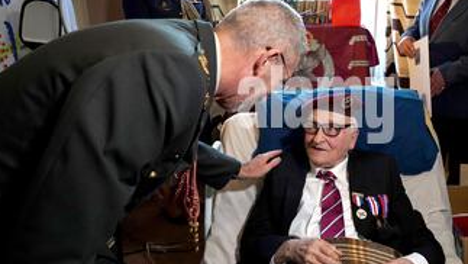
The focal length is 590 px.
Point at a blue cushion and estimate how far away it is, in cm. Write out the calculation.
Pixel: (374, 131)
Edge pixels: (258, 112), (429, 132)
Apparent size = √((429 − 258)² + (132 − 112)²) = 172 px
Physical size ≈ 56.2 cm
Distance = focal length × physical size / apparent size = 590 × 56.2 / 172 = 192.8 cm
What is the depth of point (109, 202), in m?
1.124
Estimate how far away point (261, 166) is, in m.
1.788
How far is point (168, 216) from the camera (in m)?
2.721
